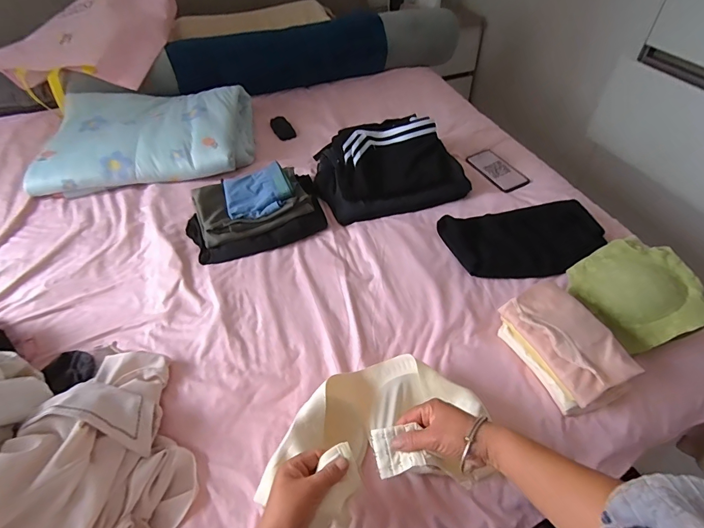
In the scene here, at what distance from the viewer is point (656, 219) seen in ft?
4.432

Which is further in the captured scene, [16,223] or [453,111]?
[453,111]

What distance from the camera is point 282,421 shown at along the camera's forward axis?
0.585 metres

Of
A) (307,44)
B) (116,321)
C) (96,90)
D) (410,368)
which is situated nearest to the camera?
(410,368)

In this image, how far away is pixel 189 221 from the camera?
2.815 feet

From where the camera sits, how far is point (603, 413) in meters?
0.573

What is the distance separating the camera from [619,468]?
1.794 feet

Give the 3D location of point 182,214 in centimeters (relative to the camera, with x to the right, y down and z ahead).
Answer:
(-38.3, -11.2, 89.4)

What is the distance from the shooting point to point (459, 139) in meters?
1.109

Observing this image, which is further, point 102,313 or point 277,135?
point 277,135

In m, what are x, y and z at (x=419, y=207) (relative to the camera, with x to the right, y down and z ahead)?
(0.156, -0.131, 0.910)

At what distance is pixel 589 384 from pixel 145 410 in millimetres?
627

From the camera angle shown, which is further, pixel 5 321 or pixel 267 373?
pixel 5 321

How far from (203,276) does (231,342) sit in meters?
0.171

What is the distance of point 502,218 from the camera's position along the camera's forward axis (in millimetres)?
787

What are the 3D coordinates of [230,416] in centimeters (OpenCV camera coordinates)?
(-18.3, 23.0, 59.3)

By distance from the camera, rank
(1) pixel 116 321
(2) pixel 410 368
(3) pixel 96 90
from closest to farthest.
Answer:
(2) pixel 410 368 < (1) pixel 116 321 < (3) pixel 96 90

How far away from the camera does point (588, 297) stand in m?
0.680

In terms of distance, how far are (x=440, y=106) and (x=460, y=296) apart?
2.423 ft

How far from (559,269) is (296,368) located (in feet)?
1.708

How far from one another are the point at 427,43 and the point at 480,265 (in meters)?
1.012

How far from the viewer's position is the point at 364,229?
867 mm

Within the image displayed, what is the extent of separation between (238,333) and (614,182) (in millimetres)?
1480
